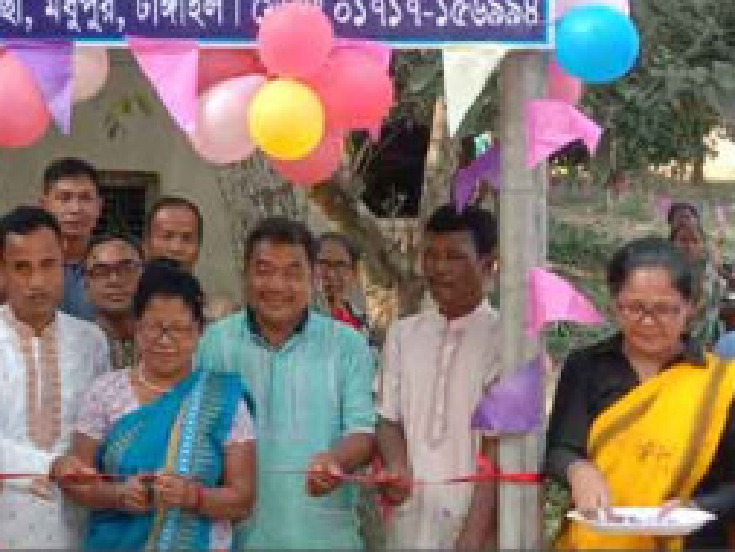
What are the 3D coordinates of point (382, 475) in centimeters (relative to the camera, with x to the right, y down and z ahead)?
(3, 50, 421)

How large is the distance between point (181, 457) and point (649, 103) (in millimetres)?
2156

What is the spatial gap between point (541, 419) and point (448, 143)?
287 centimetres

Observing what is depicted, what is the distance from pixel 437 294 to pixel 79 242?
3.92ft

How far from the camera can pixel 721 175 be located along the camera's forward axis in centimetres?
2591

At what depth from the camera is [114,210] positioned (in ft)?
37.8

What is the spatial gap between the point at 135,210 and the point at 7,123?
319 inches

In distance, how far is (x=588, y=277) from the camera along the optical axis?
16.6 m

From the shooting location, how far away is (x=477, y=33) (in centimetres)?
369

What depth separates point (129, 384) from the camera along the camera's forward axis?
157 inches

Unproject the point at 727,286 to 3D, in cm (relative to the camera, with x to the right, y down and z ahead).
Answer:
(184, 5, 888)

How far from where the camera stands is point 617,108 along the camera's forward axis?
20.1 feet

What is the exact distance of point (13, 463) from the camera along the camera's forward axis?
394 centimetres

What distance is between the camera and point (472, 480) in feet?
13.2

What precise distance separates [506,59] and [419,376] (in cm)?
100

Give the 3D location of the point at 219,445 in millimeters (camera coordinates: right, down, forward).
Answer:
(-354, 405, 3967)

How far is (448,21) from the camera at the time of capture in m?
3.67

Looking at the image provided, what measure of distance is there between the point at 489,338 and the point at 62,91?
1429 mm
